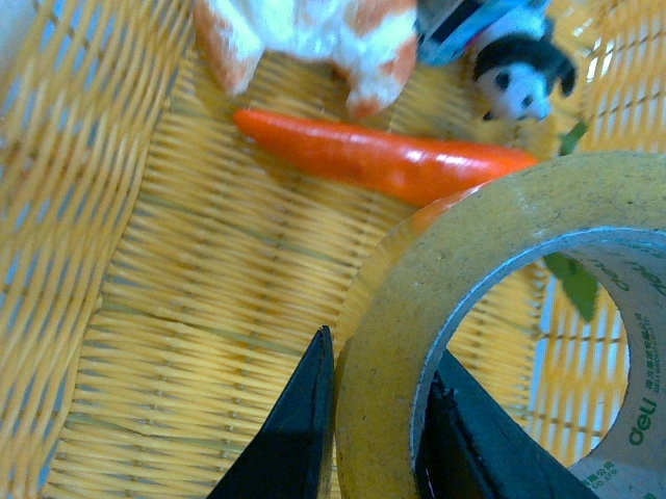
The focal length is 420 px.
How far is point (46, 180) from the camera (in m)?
0.130
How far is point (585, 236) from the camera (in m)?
0.076
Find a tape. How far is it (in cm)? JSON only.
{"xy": [416, 301], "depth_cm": 7.5}
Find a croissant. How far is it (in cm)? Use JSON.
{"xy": [303, 35], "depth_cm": 17.2}
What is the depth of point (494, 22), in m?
0.185
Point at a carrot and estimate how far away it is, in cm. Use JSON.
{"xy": [375, 160], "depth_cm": 17.7}
